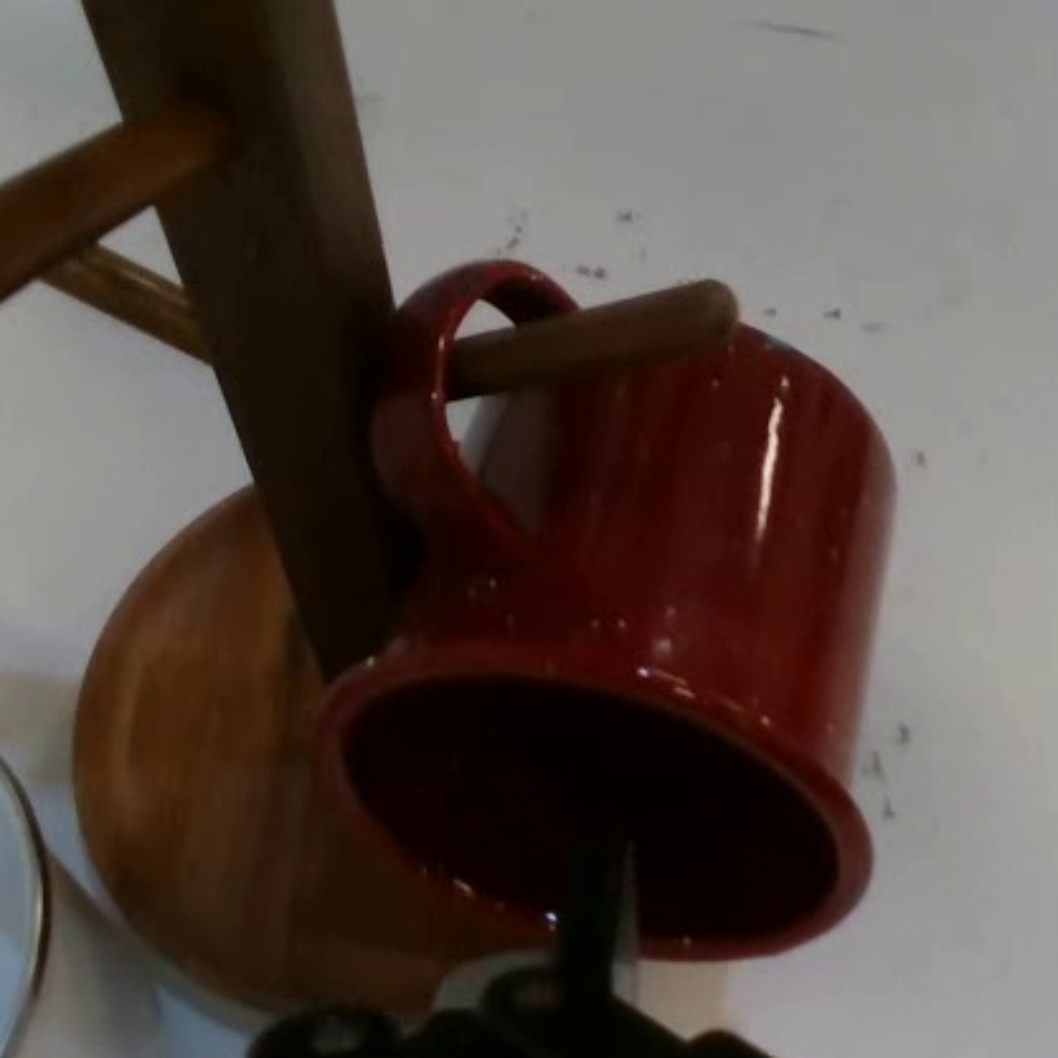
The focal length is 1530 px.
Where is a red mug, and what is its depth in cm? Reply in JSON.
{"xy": [633, 635], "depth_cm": 23.7}
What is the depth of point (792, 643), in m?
0.253
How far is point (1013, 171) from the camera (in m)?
0.471
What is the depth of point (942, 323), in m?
0.439
